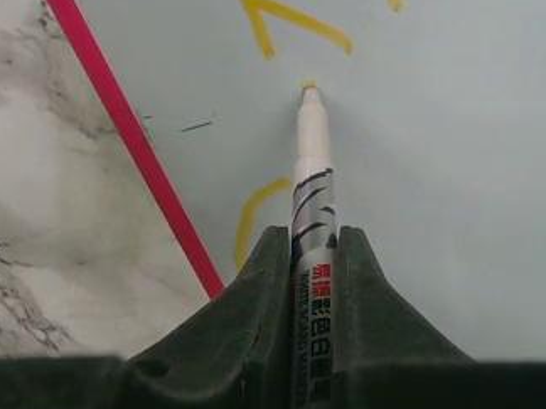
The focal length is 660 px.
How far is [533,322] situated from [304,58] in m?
0.135

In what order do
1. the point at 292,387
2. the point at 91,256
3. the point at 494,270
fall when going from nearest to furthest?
the point at 292,387 < the point at 494,270 < the point at 91,256

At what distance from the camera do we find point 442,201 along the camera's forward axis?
0.203m

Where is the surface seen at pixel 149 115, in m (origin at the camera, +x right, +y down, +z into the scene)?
(-0.033, -0.024, 0.183)

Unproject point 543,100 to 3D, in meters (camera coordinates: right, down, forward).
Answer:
(0.079, -0.030, 0.184)

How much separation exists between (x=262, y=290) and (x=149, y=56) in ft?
0.287

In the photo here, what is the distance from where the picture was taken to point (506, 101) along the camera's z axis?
0.184 m

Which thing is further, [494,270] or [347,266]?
[494,270]

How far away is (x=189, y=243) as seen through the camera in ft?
0.684

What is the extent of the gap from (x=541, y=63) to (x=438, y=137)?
36 mm

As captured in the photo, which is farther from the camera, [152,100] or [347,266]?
[152,100]

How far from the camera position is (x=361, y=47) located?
17.4 cm

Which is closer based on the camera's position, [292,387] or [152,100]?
[292,387]

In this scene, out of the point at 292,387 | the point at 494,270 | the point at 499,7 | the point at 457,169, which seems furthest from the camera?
the point at 494,270

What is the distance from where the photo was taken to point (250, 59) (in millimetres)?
175

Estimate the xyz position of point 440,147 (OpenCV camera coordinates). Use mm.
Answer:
(50, -17, 192)

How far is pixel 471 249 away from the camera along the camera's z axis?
0.705 feet

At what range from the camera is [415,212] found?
0.205m

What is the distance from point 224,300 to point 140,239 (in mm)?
231

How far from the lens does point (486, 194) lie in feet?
0.664

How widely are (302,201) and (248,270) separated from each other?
0.032m

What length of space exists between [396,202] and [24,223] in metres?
0.212

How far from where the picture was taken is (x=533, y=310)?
0.233 m
